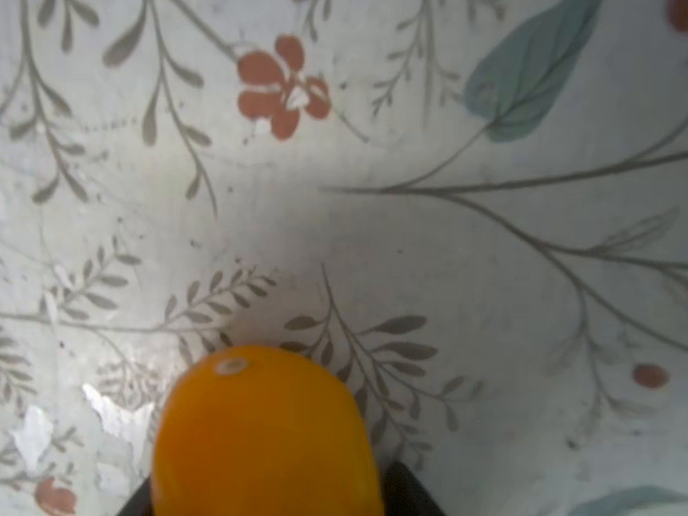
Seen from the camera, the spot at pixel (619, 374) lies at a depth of 10 centimeters.
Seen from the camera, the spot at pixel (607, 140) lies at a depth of 9 centimeters.
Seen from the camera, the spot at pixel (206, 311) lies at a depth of 8 centimeters.
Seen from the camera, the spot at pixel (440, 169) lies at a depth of 8 centimeters.
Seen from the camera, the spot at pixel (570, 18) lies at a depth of 8 centimeters.
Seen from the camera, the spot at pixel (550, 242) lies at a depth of 9 centimeters.
